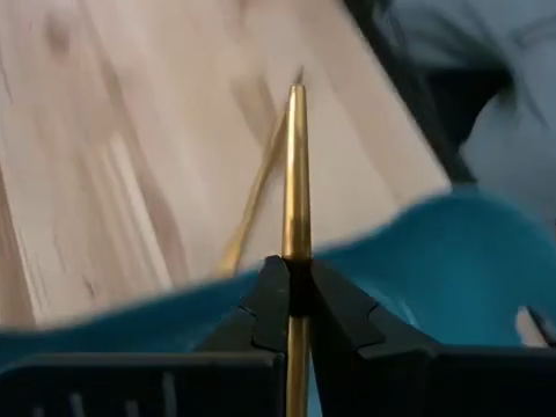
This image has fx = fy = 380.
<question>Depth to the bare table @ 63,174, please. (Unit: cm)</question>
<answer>27.2 cm</answer>
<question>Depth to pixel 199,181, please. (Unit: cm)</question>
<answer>28.5 cm</answer>
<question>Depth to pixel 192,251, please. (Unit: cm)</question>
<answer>26.5 cm</answer>
